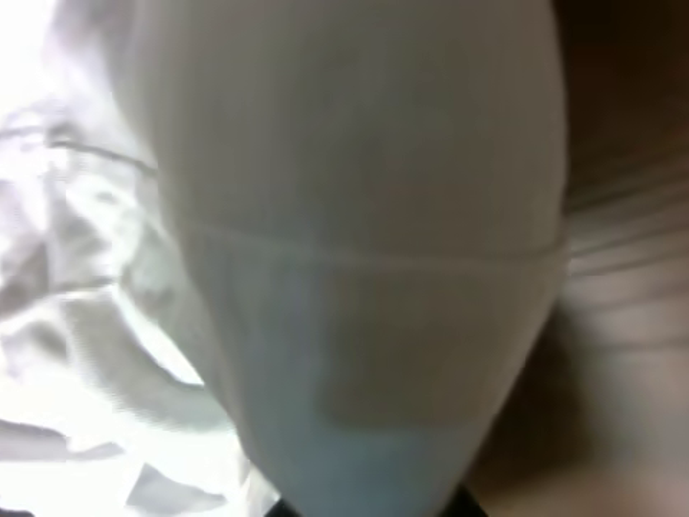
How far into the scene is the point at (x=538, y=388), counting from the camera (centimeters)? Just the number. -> 12.2
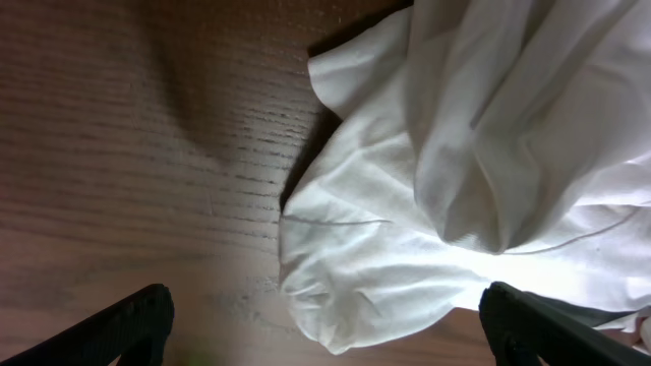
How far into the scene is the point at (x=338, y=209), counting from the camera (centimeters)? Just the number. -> 13.3
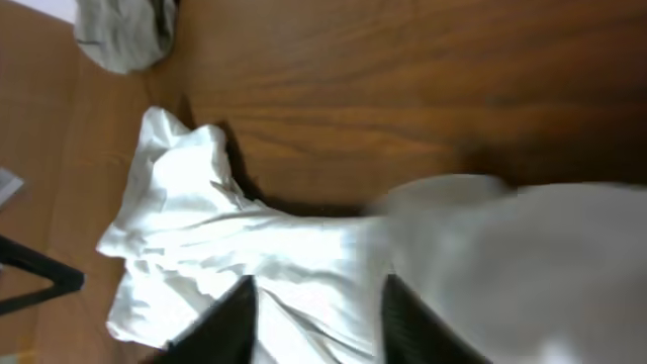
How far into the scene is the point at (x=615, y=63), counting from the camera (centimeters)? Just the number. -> 12.5
